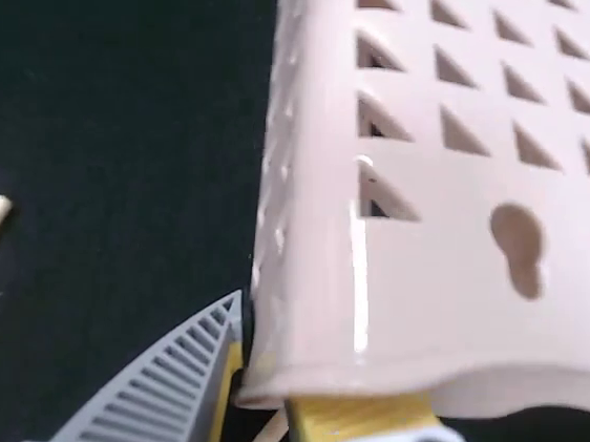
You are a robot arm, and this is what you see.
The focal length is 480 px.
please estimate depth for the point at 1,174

~14.3 centimeters

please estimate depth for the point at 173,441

~7.9 centimeters

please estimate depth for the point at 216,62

~17.9 centimeters

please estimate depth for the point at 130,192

~15.1 centimeters

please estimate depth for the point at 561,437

~16.0 centimeters

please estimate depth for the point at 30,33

~16.4 centimeters

